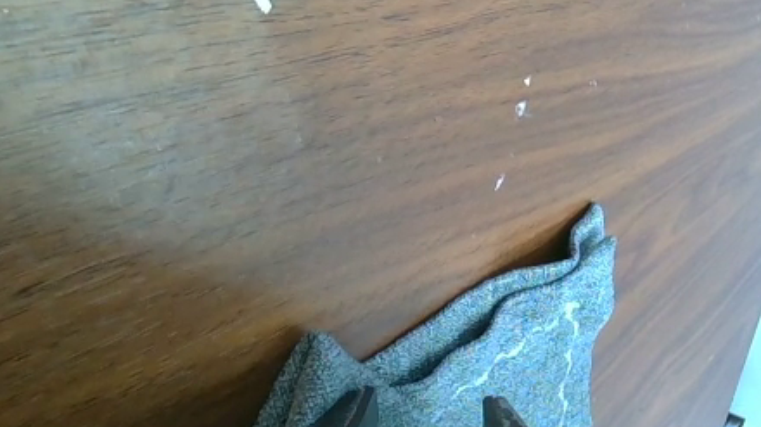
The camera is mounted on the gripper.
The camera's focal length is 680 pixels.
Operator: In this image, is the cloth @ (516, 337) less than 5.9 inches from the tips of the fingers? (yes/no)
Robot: yes
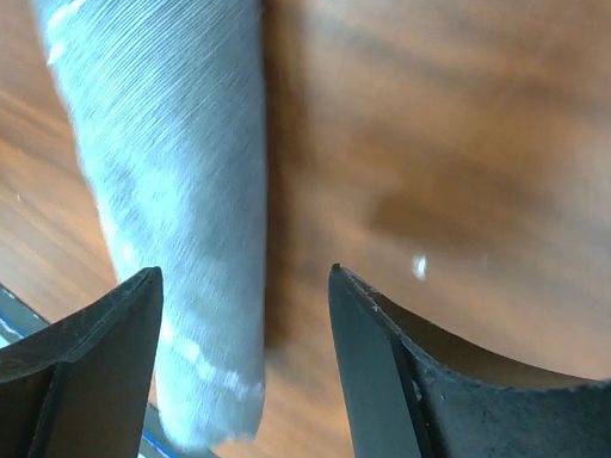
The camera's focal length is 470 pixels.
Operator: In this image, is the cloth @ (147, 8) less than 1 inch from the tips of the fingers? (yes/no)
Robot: no
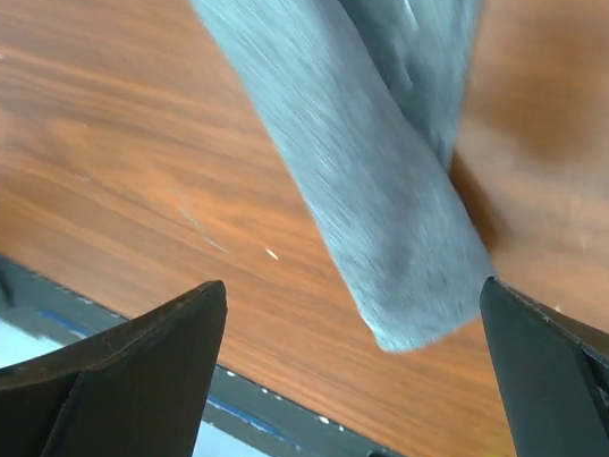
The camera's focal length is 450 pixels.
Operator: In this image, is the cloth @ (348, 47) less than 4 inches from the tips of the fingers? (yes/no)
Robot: yes
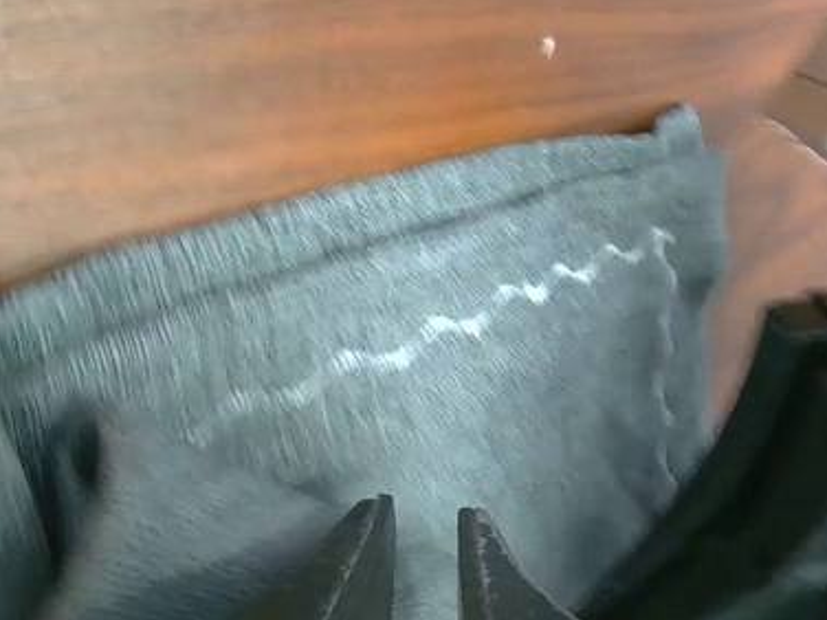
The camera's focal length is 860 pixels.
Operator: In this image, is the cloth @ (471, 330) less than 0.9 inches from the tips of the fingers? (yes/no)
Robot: no
